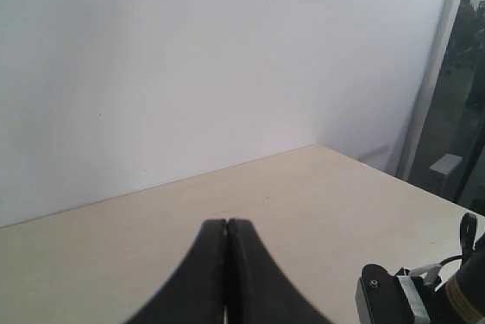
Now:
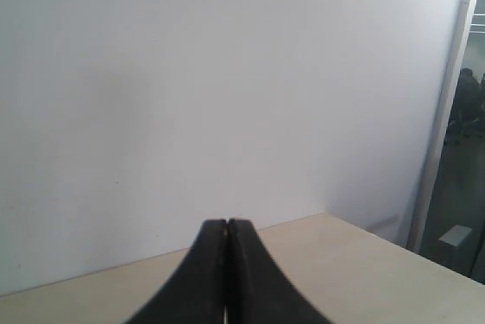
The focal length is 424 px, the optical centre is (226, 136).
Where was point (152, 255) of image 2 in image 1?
[140, 188]
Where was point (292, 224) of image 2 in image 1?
[284, 155]
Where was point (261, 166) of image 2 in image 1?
[253, 96]
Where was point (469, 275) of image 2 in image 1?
[456, 200]
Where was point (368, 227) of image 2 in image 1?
[359, 157]
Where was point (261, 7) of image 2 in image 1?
out of view
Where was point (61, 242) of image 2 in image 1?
[43, 176]
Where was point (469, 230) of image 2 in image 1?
[460, 158]
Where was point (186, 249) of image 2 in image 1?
[176, 181]
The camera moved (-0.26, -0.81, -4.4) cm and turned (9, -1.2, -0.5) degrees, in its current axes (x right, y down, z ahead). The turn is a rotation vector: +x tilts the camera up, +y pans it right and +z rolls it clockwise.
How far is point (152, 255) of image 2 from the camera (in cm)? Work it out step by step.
Same point in image 1: (140, 188)
Lens distortion: small
Corrected for the turn = (140, 188) rotated by (-9, 1.2, 0.5) degrees = (146, 256)
Shift in x = 146 - 152 = -6 px, too small to triangulate
Estimated depth ≈ 83.7 cm
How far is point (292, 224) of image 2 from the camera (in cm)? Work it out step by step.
Same point in image 1: (284, 155)
Lens distortion: small
Corrected for the turn = (284, 155) rotated by (-9, 1.2, 0.5) degrees = (294, 224)
Shift in x = 294 - 292 = 2 px, too small to triangulate
Estimated depth ≈ 107.8 cm
